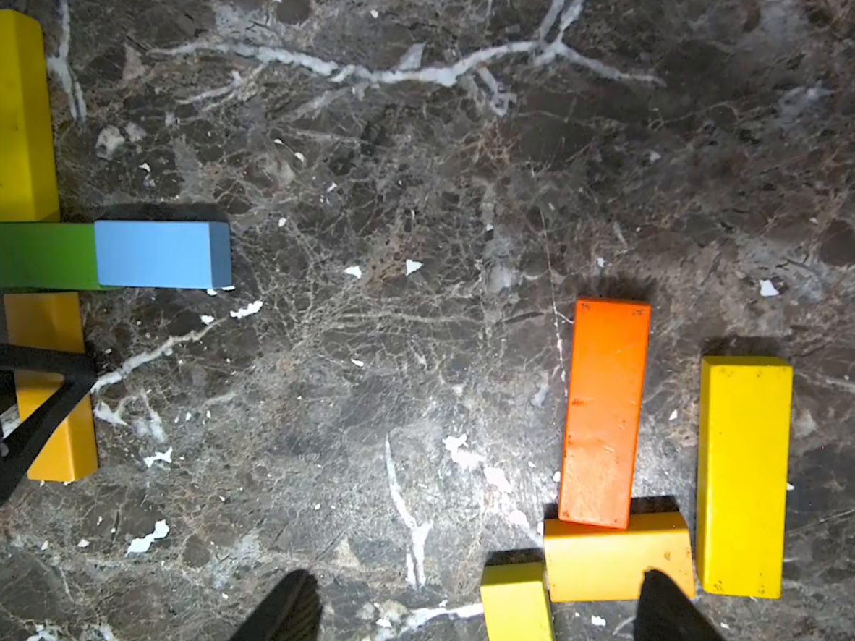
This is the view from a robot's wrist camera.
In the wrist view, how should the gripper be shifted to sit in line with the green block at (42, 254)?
0.210 meters left and 0.004 meters up

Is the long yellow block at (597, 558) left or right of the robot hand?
right

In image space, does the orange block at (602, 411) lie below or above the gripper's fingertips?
above

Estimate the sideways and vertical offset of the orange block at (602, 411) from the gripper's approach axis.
0.052 meters right and 0.037 meters down

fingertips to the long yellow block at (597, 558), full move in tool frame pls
0.052 meters right, 0.094 meters down and 0.079 meters forward

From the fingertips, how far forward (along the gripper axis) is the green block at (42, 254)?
0.157 meters

